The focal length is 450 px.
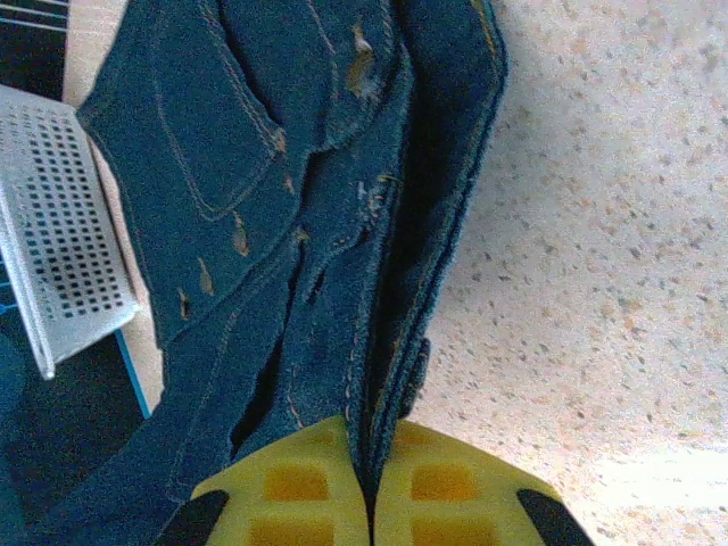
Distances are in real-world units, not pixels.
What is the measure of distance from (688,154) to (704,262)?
29 millimetres

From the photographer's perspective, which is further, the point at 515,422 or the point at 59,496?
the point at 59,496

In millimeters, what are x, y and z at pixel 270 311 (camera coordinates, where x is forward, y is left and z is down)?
(265, 57, 20)

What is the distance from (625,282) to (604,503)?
8.0 cm

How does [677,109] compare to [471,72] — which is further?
[471,72]

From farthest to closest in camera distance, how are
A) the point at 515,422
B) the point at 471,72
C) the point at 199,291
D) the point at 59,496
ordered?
the point at 59,496 > the point at 199,291 > the point at 515,422 > the point at 471,72

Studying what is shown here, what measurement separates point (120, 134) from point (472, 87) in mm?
390

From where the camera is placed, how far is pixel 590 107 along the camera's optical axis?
5.14 inches

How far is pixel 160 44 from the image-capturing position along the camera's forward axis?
31.6 cm

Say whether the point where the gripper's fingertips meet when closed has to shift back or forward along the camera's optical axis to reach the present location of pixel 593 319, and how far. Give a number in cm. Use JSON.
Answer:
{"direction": "forward", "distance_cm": 5.0}

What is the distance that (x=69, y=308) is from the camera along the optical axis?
1.576 feet

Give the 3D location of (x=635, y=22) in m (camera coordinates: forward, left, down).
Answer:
(0.118, -0.072, -0.069)

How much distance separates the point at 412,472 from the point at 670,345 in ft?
0.33

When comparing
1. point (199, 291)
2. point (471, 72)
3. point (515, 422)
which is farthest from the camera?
point (199, 291)

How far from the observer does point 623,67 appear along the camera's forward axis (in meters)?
0.12

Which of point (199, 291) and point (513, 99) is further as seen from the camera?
point (199, 291)

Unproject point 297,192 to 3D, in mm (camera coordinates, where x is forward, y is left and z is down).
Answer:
(227, 35, -43)

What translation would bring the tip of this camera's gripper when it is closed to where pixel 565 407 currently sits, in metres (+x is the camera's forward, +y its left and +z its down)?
(0.064, -0.070, 0.012)

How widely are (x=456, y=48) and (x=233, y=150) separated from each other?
0.543 feet

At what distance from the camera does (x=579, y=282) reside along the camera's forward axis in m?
0.14

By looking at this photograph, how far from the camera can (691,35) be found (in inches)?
4.35

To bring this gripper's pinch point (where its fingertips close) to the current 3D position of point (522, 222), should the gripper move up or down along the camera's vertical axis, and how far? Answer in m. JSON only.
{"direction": "up", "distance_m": 0.054}

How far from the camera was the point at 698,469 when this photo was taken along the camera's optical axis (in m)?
0.13

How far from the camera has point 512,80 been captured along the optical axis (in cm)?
14.6

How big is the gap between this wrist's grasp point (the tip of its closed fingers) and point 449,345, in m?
0.10

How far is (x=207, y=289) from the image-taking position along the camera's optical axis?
13.55 inches

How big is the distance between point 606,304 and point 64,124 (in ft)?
2.01
